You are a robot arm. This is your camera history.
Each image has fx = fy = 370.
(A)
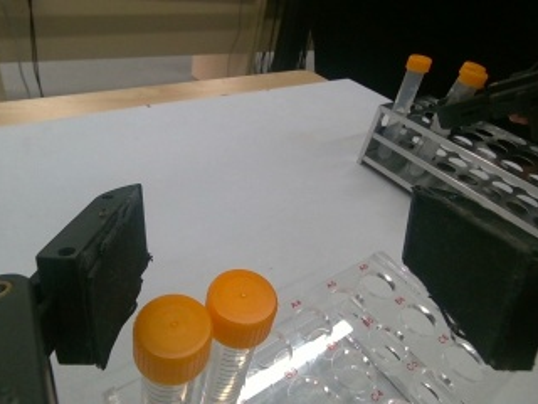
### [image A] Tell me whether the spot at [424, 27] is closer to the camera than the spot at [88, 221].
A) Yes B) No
B

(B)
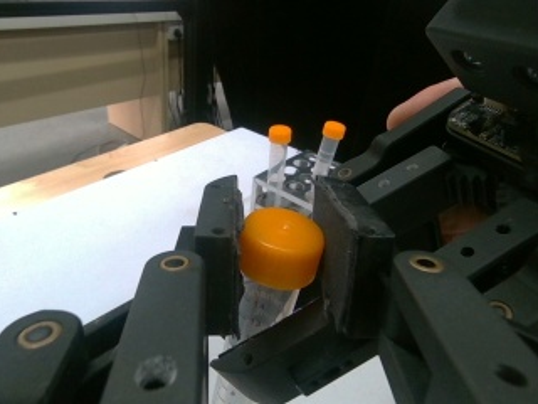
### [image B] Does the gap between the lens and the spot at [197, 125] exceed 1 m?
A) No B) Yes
A

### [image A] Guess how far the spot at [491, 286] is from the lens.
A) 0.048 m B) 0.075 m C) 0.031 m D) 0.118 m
B

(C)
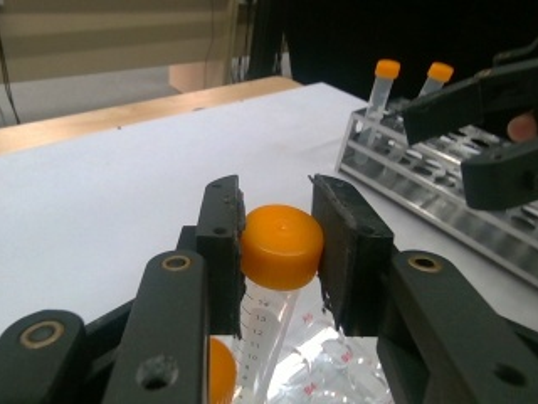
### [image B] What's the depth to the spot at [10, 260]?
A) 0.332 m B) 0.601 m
A

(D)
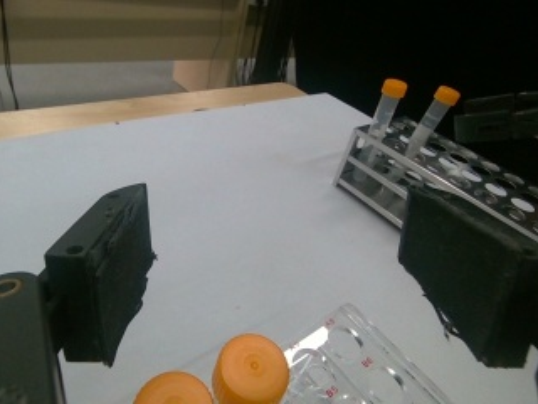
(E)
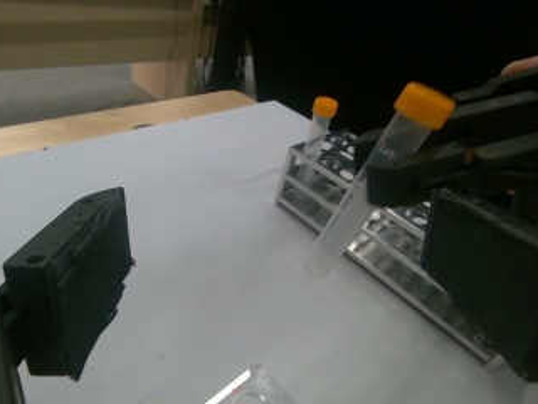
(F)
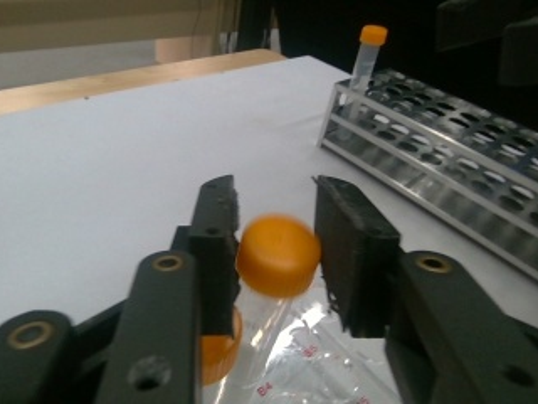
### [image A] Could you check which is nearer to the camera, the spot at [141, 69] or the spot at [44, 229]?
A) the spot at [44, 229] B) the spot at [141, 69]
A

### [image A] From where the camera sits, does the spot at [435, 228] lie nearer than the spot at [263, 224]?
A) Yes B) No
A

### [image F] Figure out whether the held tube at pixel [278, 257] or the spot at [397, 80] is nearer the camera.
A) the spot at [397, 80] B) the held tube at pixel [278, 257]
B

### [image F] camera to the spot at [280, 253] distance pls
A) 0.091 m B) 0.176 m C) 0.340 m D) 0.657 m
A

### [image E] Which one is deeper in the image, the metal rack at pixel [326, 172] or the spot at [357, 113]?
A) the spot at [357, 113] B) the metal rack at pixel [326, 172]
A

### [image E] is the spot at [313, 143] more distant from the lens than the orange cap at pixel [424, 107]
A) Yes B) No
A

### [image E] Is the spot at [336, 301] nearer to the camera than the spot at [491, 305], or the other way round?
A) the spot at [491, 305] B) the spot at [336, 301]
A

